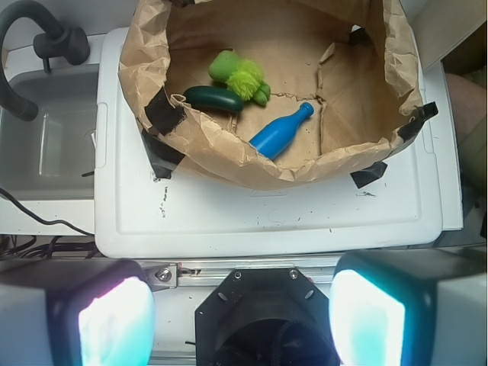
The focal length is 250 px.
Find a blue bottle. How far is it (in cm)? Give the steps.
Position in the image: (279, 132)
Edge pixels: (276, 119), (293, 139)
Span in pixels = sqrt((293 - 276)^2 + (139 - 119)^2) = 26 px
True span ≈ 2.9 cm
Depth = focal length * true span / span in pixels = 250 * 2.9 / 26 = 27.9 cm
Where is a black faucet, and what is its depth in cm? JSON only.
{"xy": [46, 46], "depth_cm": 29.2}
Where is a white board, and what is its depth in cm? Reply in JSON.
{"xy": [266, 214], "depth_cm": 28.4}
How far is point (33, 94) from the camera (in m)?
0.342
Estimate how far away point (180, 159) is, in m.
0.218
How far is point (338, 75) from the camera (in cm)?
29.6
